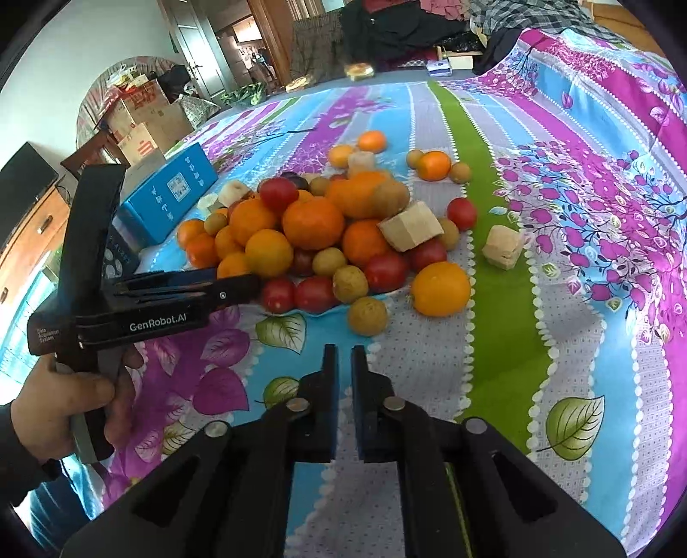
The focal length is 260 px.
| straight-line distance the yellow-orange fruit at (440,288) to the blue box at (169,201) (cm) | 37.5 |
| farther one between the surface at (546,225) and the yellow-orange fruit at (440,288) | surface at (546,225) |
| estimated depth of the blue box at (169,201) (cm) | 31.3 |
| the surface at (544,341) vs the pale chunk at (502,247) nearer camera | surface at (544,341) |
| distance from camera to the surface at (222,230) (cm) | 22.3 |
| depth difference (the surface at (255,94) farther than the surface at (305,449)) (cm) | 77.1 |
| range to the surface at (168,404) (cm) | 15.5 |
